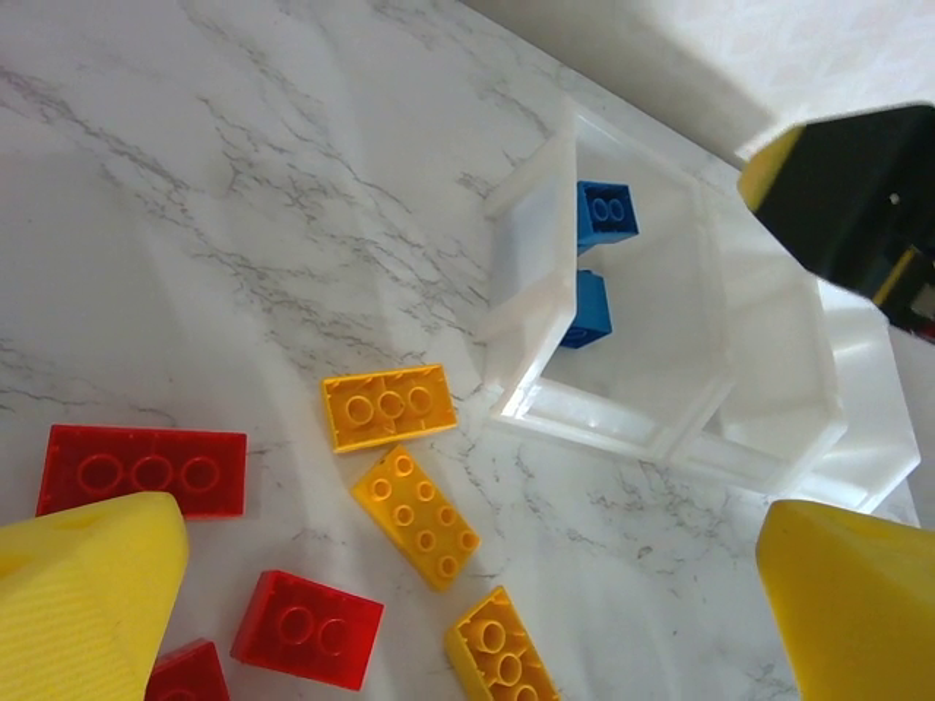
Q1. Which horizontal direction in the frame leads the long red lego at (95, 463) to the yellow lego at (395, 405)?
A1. right

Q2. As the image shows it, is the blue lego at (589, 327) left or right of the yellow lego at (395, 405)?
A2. right

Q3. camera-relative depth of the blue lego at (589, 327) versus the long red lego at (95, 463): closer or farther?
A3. farther

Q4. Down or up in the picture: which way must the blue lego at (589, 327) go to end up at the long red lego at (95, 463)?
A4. down

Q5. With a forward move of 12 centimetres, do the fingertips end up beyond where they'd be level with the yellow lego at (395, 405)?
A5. no

